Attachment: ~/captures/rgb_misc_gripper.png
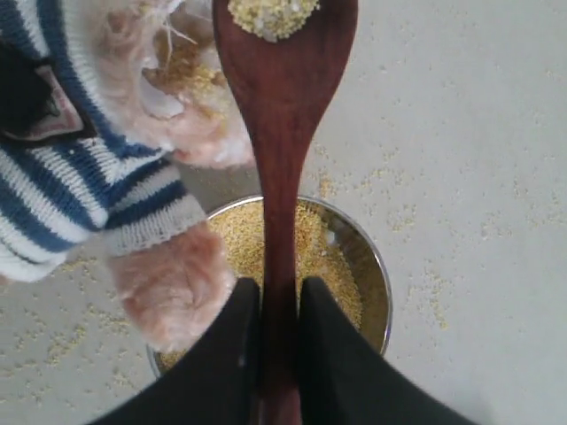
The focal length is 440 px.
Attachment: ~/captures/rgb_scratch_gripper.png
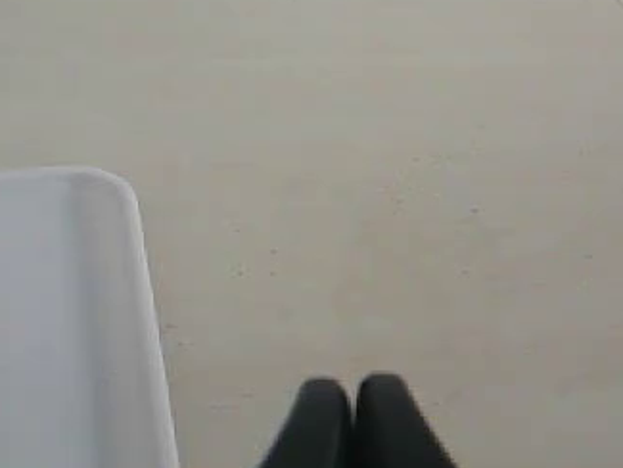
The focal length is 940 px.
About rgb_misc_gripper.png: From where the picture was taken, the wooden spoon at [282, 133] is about 11 cm away.
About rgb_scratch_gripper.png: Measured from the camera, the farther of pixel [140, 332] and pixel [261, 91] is pixel [261, 91].
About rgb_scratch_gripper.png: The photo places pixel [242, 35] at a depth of 60 cm.
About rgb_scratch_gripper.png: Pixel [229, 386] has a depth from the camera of 36 cm.
